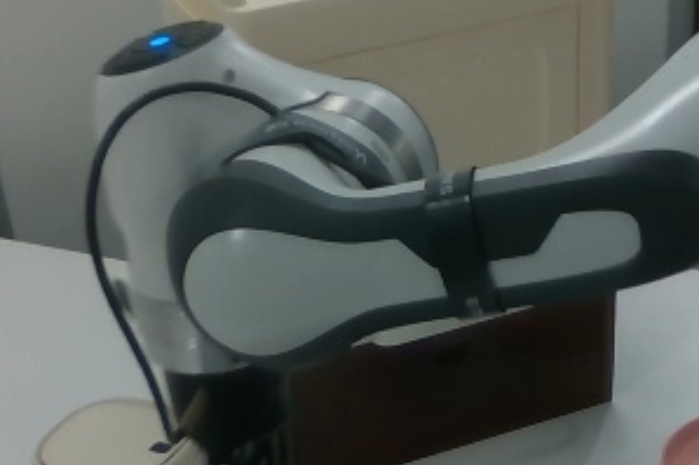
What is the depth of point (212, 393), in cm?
81.0
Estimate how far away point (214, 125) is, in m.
0.722
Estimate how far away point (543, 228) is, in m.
0.607
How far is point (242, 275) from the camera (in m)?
0.637
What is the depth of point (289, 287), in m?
0.636
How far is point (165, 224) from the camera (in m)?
0.741
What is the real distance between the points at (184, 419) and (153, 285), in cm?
9.3
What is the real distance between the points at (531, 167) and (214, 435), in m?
0.288
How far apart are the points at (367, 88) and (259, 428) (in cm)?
21.0
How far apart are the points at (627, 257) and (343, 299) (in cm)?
12.5
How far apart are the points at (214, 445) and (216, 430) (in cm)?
1.0
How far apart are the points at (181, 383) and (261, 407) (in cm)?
4.8
